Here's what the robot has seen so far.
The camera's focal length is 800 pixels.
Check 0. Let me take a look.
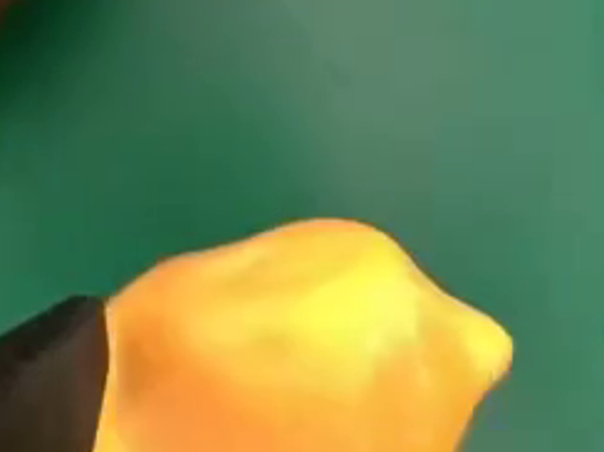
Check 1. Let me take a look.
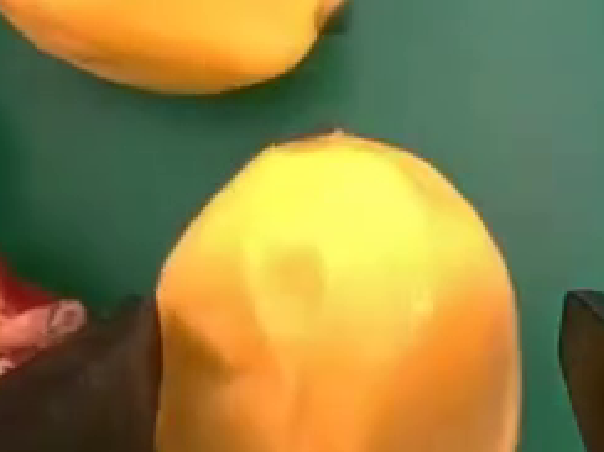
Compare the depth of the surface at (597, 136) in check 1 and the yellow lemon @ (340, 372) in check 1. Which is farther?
surface at (597, 136) in check 1
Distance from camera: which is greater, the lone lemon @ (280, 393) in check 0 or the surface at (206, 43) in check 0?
surface at (206, 43) in check 0
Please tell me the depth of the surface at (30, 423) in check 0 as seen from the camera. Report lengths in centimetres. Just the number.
8.1
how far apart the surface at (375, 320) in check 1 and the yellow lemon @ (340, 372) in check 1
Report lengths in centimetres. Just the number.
0.8
